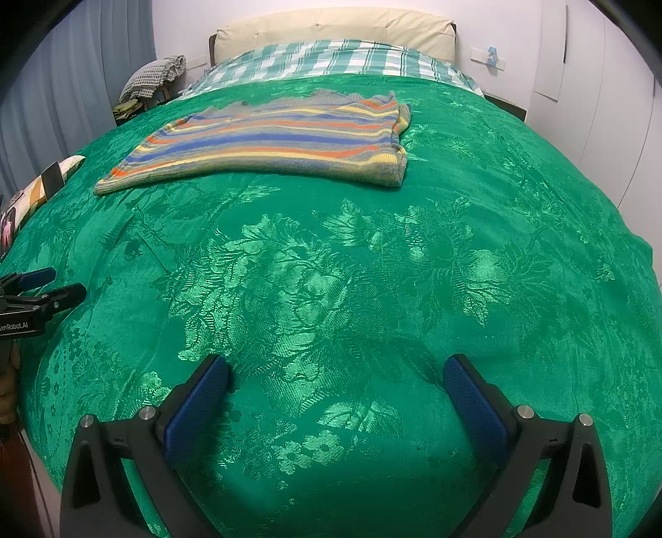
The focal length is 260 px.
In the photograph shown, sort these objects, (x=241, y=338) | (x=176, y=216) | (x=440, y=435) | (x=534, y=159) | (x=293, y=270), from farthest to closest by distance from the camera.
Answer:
(x=534, y=159), (x=176, y=216), (x=293, y=270), (x=241, y=338), (x=440, y=435)

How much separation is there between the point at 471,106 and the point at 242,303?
53.6 centimetres

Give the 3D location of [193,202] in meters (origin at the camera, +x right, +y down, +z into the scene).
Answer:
(-0.102, -0.058, 0.157)

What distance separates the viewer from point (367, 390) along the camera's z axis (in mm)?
83

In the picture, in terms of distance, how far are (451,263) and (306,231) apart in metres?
0.076

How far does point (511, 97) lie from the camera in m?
1.067

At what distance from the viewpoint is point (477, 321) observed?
0.097m

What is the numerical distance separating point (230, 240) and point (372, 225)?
0.078 meters

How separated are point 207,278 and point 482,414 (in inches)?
5.04

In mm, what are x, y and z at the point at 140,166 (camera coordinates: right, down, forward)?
(-232, -139, 214)

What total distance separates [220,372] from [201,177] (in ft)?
0.561

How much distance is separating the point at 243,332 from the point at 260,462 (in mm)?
52

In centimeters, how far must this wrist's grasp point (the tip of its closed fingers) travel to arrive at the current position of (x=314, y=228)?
6.7

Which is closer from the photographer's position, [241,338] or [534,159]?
[241,338]

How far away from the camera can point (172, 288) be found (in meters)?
0.111

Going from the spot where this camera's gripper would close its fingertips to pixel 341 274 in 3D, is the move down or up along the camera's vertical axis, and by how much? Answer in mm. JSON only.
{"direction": "up", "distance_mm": 40}

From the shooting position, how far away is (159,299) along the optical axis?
4.16 inches

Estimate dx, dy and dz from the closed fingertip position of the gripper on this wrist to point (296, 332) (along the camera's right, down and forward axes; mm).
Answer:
(-16, -17, -31)

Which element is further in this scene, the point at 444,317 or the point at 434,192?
the point at 434,192

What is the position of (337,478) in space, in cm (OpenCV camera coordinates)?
(0.1, 6.2, 6.3)

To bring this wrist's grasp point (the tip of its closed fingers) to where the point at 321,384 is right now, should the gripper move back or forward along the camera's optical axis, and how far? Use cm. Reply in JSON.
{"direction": "back", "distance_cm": 4.4}

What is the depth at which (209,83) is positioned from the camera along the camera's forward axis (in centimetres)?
102.3

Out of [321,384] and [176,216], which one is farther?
[176,216]

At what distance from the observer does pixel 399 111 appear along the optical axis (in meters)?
0.256

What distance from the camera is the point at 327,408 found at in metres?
0.079

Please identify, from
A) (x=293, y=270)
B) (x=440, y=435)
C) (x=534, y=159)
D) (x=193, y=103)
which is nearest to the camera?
(x=440, y=435)

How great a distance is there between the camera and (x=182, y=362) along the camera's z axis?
0.287 ft
